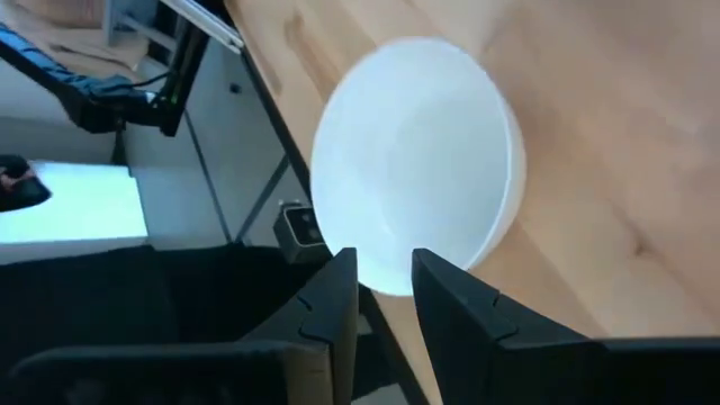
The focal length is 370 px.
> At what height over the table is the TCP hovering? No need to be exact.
approximately 6 in
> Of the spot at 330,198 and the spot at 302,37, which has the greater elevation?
the spot at 330,198
